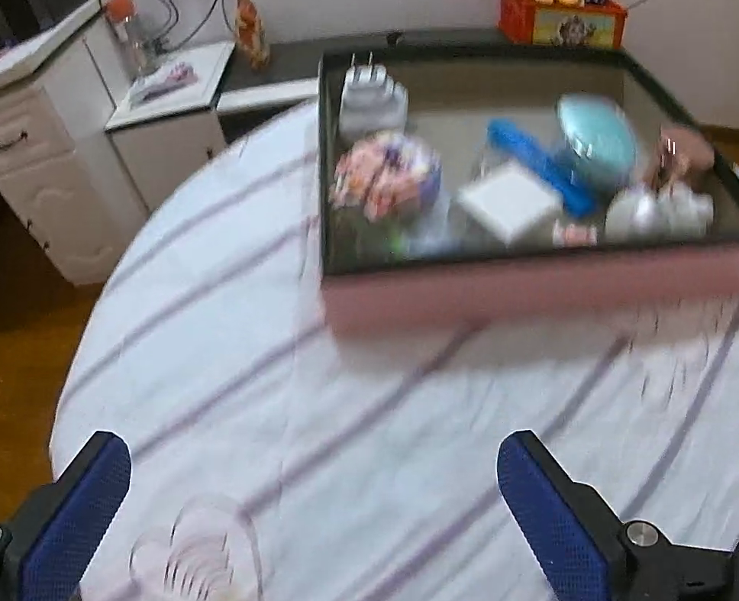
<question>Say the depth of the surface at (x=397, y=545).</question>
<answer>0.182 m</answer>
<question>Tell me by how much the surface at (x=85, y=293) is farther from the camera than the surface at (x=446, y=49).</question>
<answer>0.888 m</answer>
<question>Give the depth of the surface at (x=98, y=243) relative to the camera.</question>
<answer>1.116 m</answer>
